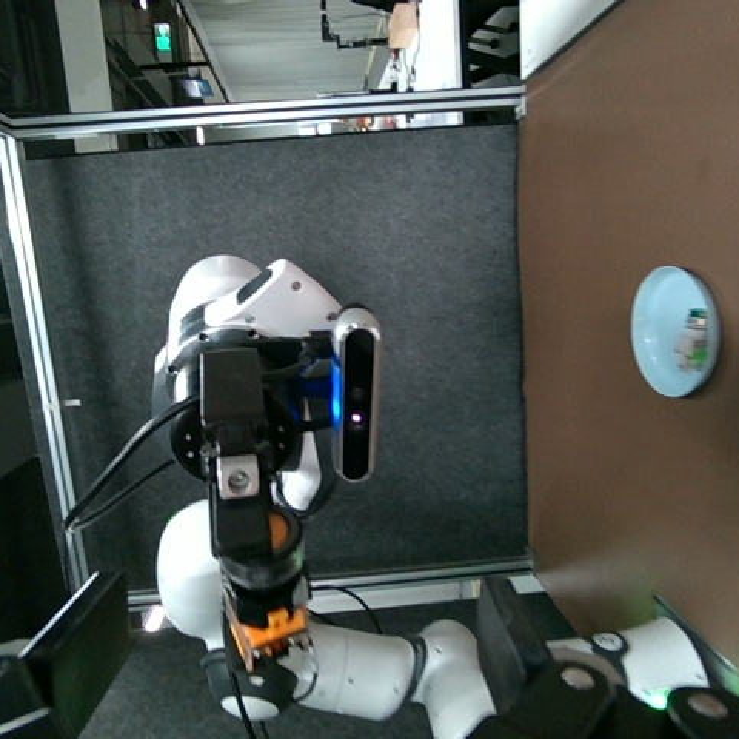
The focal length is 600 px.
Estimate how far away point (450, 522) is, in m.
1.60
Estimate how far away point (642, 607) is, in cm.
101.1
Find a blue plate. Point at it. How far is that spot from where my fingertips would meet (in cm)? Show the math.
Where the fingertips would meet: pixel (307, 589), depth ≈ 16.4 cm
Blue plate: pixel (673, 316), depth ≈ 82.9 cm
Forward = object depth - fingertip depth = 82.9 - 16.4 = 66.5 cm
Right of the fingertips ≈ 46.8 cm
Down from the fingertips ≈ -13.8 cm
Straight-line distance = √(forward² + right² + down²) = √(66.5² + 46.8² + (-13.8)²) = 82.5 cm
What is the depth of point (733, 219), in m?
0.71
